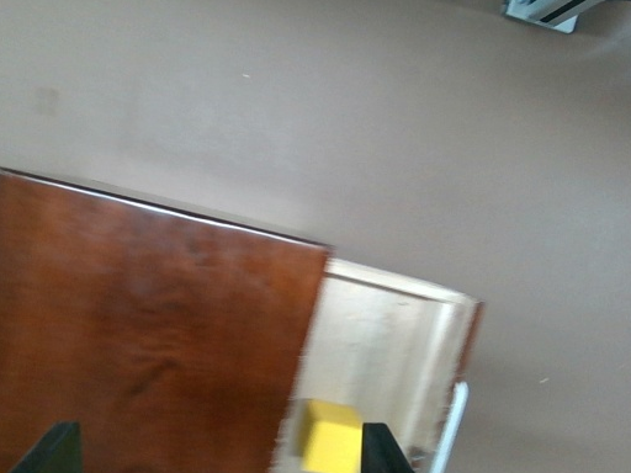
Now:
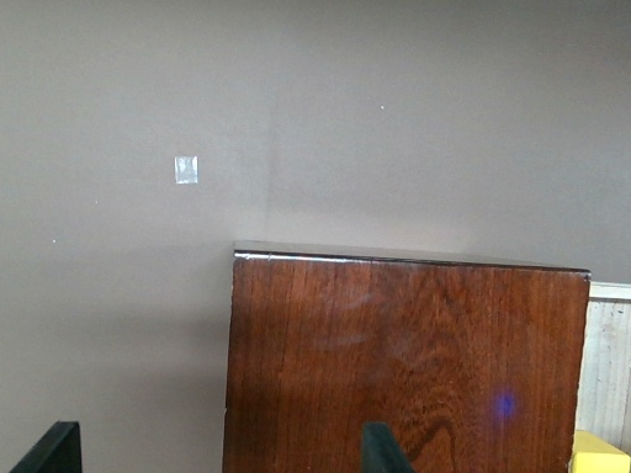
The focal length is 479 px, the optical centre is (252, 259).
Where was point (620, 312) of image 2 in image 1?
[404, 304]
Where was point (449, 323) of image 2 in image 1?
[190, 272]
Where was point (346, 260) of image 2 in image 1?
[101, 195]
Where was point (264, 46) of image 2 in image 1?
out of view
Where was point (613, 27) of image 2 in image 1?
[480, 42]
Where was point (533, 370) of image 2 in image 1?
[264, 330]
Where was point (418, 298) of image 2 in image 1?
[163, 243]
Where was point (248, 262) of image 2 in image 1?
[6, 180]
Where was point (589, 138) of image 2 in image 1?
[441, 144]
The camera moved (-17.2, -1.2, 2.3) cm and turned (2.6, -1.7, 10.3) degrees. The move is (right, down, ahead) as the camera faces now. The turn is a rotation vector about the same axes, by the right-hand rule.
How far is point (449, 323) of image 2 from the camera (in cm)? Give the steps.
Same point in image 1: (190, 272)
Lens distortion: small
Without the rotation = (190, 272) rotated by (-2.6, 1.7, -10.3) degrees = (209, 303)
Parallax in x = 209 − 449 = -240 px
Pixels from centre = 209 − 252 = -43 px
Depth = (focal length × move right − pixels from centre × move ahead) ÷ parallax = (479 × (-17.2) − (-43) × 2.3) ÷ (-240) = (-8238.8 − (-98.9)) ÷ (-240) = -8139.9 ÷ (-240) = 33.9 cm
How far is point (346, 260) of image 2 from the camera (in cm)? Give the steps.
Same point in image 1: (101, 195)
Lens distortion: small
Without the rotation = (101, 195) rotated by (-2.6, 1.7, -10.3) degrees = (110, 244)
Parallax in x = 110 − 346 = -236 px
Pixels from centre = 110 − 252 = -142 px
Depth = (focal length × move right − pixels from centre × move ahead) ÷ parallax = (479 × (-17.2) − (-142) × 2.3) ÷ (-236) = (-8238.8 − (-326.6)) ÷ (-236) = -7912.2 ÷ (-236) = 33.5 cm
